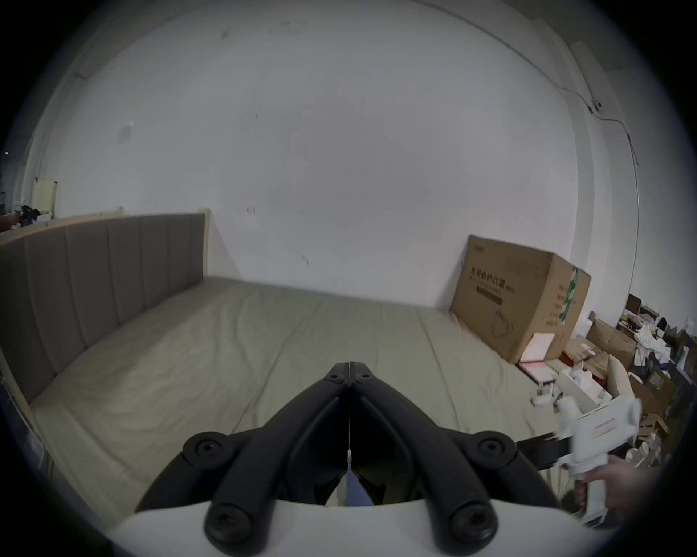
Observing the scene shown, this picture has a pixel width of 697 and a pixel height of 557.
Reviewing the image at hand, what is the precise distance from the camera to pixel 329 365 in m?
0.536

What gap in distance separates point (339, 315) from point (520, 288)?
80.7 cm

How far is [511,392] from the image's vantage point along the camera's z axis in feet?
1.551

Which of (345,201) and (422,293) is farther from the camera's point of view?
(422,293)

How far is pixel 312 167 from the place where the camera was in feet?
3.100

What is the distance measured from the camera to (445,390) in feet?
1.611

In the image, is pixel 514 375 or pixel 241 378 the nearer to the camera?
pixel 241 378

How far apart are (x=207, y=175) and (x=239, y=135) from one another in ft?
0.941

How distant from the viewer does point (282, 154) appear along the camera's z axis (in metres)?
0.910

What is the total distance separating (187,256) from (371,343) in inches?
36.39

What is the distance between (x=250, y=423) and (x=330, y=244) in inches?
35.05

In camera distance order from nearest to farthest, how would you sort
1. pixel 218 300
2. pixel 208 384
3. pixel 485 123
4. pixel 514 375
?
pixel 208 384 < pixel 514 375 < pixel 218 300 < pixel 485 123

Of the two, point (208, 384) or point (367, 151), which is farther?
point (367, 151)

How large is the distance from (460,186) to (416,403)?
115.0 centimetres

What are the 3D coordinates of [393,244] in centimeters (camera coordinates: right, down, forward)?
(24.2, -19.1, 108.9)

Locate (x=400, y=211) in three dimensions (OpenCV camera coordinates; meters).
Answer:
(0.278, -0.362, 1.044)

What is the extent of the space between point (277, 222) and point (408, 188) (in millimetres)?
718

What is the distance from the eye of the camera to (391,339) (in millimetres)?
739

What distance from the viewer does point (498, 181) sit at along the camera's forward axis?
1.018m

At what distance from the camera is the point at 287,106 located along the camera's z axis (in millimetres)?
829

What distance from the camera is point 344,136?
91.0 centimetres

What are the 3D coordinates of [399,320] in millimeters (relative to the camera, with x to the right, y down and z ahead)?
(236, 191, 923)

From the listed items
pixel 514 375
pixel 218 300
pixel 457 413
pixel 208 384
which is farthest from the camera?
pixel 218 300
